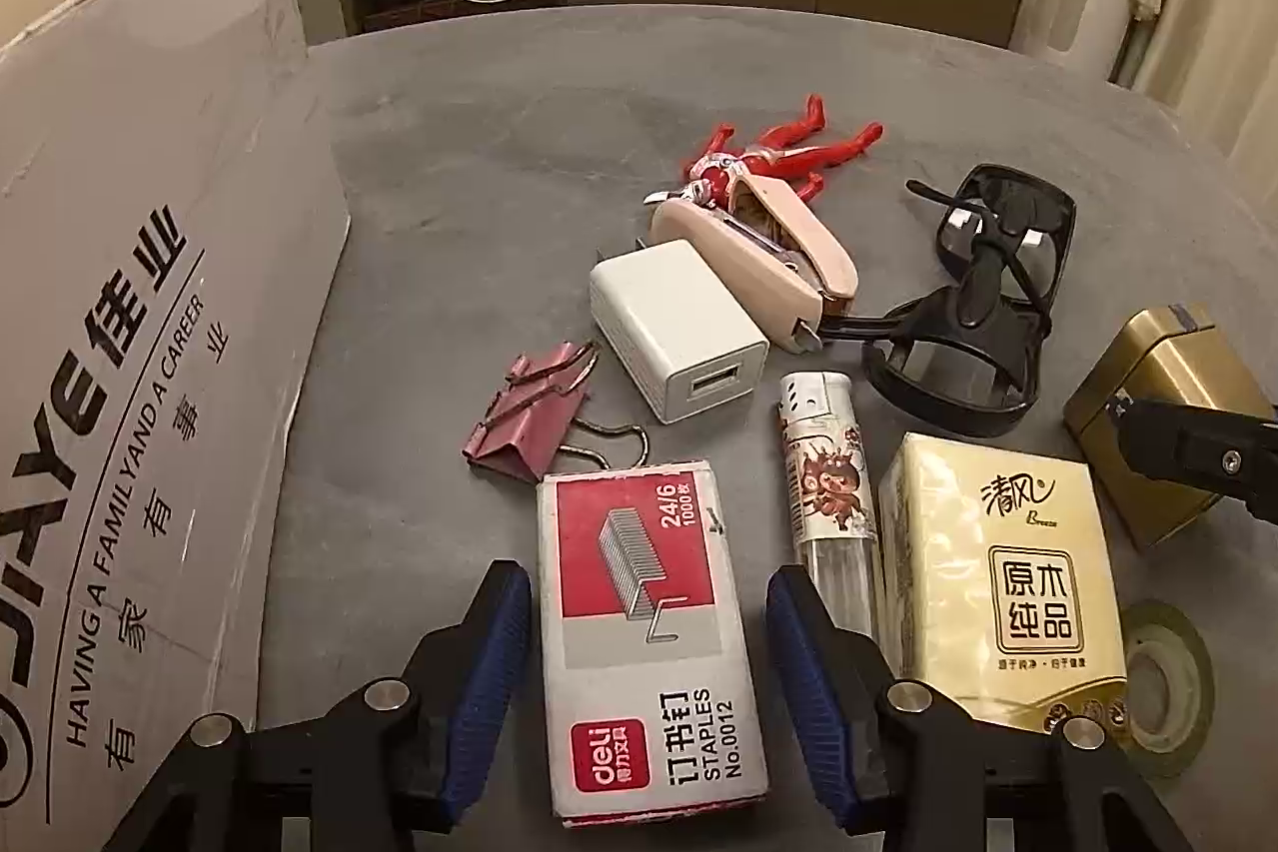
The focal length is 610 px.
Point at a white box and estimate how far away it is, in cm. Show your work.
Location: (644, 650)
Edges: (542, 654), (742, 633)
Apparent size = √((742 − 542)² + (654 − 633)²) = 201 px
Physical size ≈ 3.6 cm
Depth = focal length × physical size / apparent size = 610 × 3.6 / 201 = 10.9 cm
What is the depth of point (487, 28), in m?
0.343
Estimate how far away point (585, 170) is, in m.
0.226
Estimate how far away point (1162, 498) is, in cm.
12.0
